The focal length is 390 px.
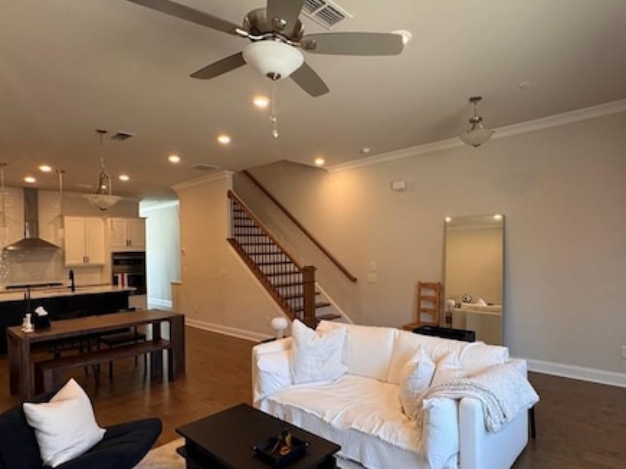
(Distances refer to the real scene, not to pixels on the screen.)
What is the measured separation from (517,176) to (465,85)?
178 centimetres

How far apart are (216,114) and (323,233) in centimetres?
326

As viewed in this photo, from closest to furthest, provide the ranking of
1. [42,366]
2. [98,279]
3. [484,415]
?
1. [484,415]
2. [42,366]
3. [98,279]

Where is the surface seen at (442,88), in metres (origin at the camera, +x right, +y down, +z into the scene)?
(1.22, -1.35, 3.58)

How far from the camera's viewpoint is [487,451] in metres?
2.14

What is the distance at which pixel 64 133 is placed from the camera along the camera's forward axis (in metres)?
5.04

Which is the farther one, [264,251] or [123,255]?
[123,255]

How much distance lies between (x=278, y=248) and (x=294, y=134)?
2.66m

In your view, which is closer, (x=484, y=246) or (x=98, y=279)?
(x=484, y=246)

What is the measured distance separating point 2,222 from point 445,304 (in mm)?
8544

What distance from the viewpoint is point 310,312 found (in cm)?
602

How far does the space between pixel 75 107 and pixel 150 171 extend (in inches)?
125

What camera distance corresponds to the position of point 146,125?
480 centimetres

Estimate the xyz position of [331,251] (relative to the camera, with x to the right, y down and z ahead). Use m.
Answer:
(0.37, 0.31, 6.98)

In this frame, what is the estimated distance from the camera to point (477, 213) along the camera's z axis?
5036mm

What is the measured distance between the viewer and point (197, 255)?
828 cm

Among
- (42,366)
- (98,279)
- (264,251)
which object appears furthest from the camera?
(98,279)

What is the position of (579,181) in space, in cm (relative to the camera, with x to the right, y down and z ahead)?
(304, -60, 420)

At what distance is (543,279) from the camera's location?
4.45m

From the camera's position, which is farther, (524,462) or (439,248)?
(439,248)

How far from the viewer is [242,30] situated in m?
1.96

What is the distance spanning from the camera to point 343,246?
6771 mm

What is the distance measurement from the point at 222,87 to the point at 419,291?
3734 millimetres
